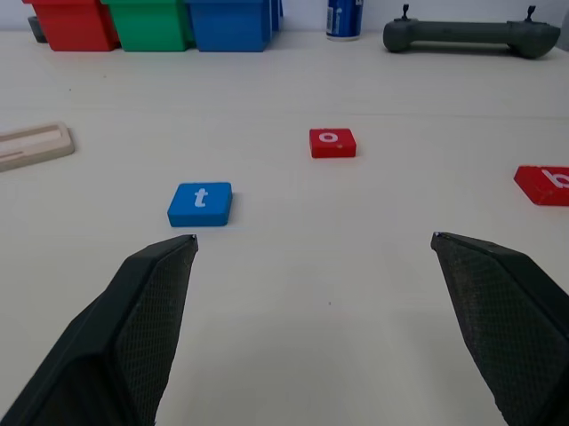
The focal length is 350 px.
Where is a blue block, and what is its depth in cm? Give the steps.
Location: (200, 204)
Opposite edges: (171, 205), (230, 205)
Apparent span = 230 - 171 = 59 px
Actual span: about 3.1 cm
Distance = focal length * actual span / apparent span = 350 * 3.1 / 59 = 18.4 cm
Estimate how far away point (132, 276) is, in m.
0.070
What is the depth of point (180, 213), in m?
0.179
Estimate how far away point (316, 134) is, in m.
0.254
